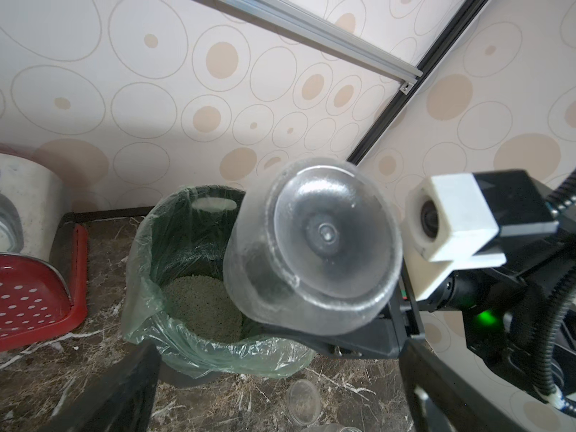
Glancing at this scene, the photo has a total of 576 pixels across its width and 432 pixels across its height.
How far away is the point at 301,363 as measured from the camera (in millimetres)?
263

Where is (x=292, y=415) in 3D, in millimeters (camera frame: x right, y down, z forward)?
(8, 332, 428)

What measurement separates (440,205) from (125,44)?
0.43 meters

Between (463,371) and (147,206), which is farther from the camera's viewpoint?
(463,371)

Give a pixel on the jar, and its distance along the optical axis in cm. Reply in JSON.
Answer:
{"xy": [313, 247], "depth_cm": 9.6}

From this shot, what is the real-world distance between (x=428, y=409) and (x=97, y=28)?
0.47 metres

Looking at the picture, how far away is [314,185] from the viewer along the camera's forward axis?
3.89 inches

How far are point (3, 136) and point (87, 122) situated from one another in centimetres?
10.5

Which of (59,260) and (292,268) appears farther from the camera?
(59,260)

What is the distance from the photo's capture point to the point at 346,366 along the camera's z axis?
1.754ft

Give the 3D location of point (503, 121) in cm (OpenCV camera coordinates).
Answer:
(50.0, -20.7, 58.4)

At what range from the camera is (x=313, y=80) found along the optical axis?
1.799 feet

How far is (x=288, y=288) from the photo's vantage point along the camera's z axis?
85 mm

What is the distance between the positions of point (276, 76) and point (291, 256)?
0.50 metres

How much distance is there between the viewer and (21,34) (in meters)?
0.27

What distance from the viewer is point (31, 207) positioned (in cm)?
26.7

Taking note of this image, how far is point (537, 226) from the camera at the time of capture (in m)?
0.10

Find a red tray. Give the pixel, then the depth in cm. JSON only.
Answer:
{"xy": [3, 299], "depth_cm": 24.4}

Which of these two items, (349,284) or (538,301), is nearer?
(349,284)
